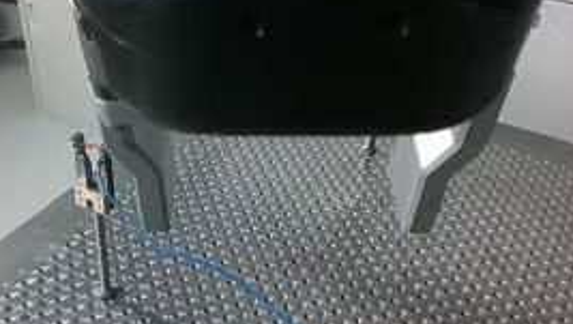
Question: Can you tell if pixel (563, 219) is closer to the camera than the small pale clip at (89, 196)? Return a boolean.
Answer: false

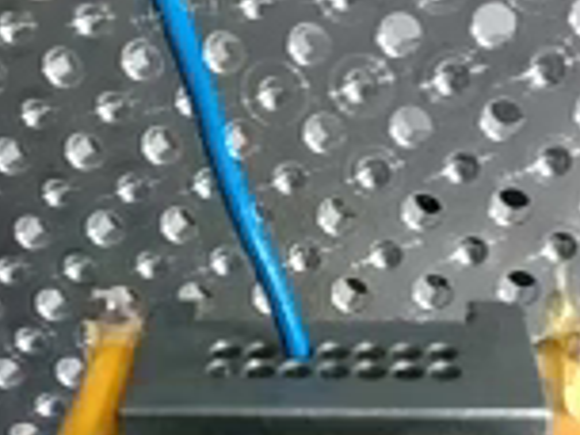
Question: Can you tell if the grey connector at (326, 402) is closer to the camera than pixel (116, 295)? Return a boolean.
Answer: true

